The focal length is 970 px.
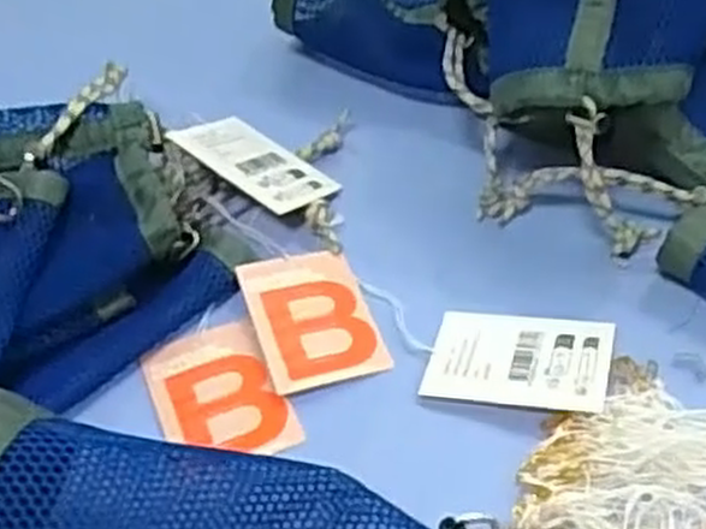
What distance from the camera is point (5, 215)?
1.492 ft

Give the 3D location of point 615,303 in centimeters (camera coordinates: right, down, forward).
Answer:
(12.6, 1.9, 45.5)

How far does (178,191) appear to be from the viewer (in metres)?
0.509

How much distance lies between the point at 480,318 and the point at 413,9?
9.11 inches

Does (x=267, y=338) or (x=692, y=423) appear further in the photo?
(x=267, y=338)

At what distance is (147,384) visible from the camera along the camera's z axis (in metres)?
0.442

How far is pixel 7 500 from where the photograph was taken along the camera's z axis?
1.066ft

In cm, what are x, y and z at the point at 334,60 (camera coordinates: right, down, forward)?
(-1.1, -12.8, 61.1)

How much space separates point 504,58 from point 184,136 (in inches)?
6.78

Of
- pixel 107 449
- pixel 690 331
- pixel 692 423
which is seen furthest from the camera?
pixel 690 331

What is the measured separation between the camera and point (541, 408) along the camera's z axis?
16.19 inches

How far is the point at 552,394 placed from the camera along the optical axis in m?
0.412

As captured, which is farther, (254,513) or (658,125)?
(658,125)

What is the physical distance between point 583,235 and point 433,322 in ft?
0.319

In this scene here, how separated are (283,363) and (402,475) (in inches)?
3.05

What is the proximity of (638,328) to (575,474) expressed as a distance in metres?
0.093

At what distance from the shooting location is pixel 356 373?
43.8 cm

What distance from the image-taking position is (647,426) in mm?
387

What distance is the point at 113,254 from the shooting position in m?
0.478

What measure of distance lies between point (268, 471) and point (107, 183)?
0.202 meters

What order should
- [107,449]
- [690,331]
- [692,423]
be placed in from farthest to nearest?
[690,331] → [692,423] → [107,449]

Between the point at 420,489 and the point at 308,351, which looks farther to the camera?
the point at 308,351

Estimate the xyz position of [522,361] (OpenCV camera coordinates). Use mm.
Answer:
(76, 44, 429)
